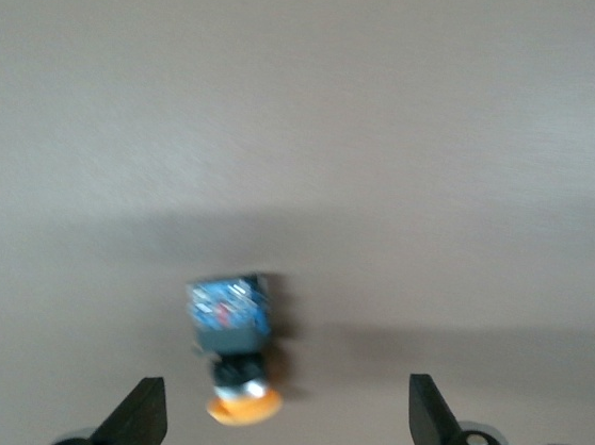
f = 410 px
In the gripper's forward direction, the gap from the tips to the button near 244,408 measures 59 millimetres.
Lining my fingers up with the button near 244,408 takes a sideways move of 29 millimetres left.
